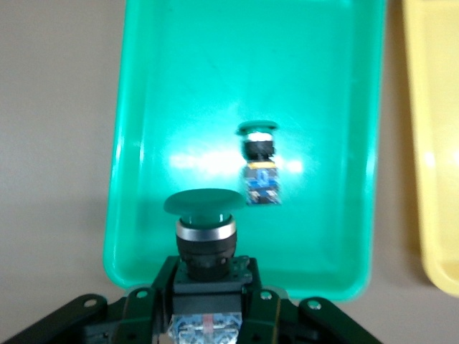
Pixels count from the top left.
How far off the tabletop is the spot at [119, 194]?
1.0 inches.
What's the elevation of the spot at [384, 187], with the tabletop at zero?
0.0 inches.
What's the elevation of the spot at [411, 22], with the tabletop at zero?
1.1 inches.
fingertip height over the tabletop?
4.6 inches.
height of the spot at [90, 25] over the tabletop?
0.0 inches.
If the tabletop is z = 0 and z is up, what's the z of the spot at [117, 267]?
0.8 inches.
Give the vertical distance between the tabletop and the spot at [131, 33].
1.2 inches.
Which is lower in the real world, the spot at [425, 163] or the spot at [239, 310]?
The spot at [425, 163].
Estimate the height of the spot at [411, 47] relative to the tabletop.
1.1 inches.
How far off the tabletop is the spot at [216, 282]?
6.2 inches.
